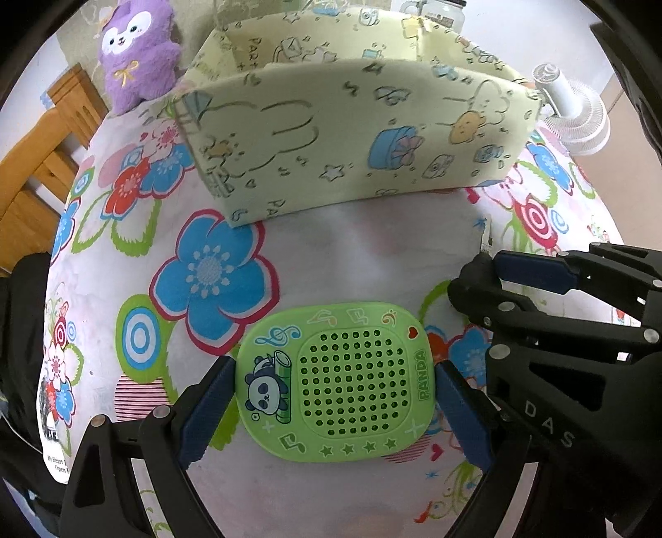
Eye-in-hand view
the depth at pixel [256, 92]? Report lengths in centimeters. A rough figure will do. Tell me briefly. From the lens, pixel [256, 92] is about 7 centimeters away.
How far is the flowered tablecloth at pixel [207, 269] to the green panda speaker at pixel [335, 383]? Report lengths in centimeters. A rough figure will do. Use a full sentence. From the flowered tablecloth at pixel [207, 269] to the green panda speaker at pixel [335, 383] it is 10 centimeters.
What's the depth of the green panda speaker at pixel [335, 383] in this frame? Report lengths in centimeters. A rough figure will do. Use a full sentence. The green panda speaker at pixel [335, 383] appears at a camera distance of 10 centimeters.
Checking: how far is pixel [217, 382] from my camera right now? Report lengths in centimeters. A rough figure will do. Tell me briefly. The z-distance from the camera to pixel [217, 382] is 9 centimeters.
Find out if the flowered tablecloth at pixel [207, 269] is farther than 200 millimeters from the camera Nope.
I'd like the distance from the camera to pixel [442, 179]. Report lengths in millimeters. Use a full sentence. The estimated depth of pixel [442, 179] from the camera is 145 millimeters.
